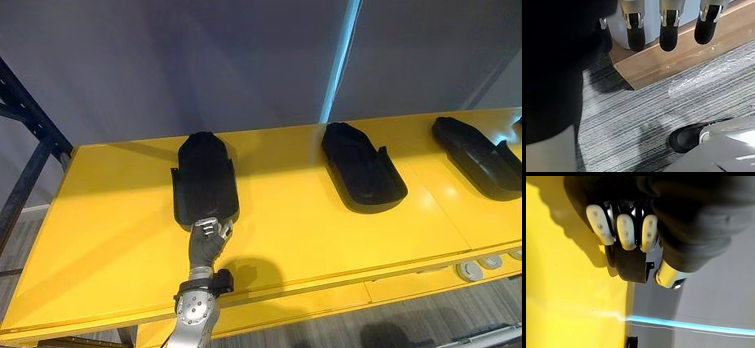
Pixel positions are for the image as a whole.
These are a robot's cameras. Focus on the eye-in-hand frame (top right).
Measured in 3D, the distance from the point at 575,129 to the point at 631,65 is 39 cm.
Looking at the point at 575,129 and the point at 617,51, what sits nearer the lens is the point at 575,129.
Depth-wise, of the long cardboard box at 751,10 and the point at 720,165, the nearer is the point at 720,165.
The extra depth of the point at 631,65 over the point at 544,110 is 40 cm.
